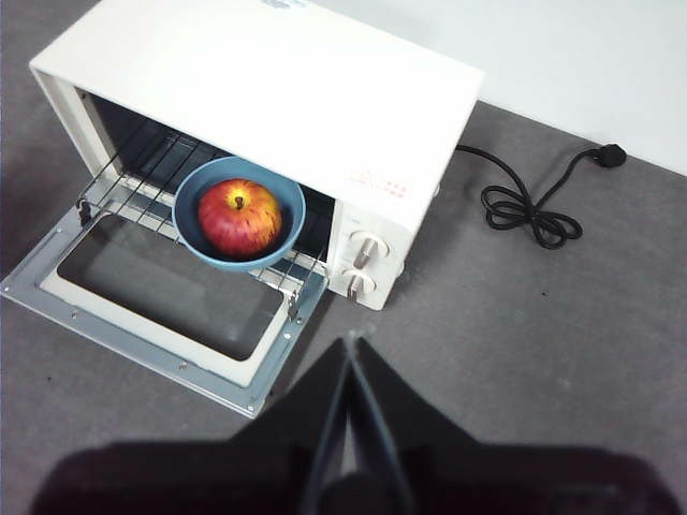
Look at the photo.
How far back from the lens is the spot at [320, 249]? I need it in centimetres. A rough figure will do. It's roughly 55 cm from the lens.
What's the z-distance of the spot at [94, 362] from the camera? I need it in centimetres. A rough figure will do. 50 cm, roughly.
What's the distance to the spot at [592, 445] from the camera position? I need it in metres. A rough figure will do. It's about 0.52 m away.
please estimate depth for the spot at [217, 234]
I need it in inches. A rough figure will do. Roughly 17 in from the viewpoint.
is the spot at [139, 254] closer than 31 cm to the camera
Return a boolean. false
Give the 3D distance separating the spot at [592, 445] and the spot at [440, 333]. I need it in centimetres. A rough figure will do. Close to 20 cm.
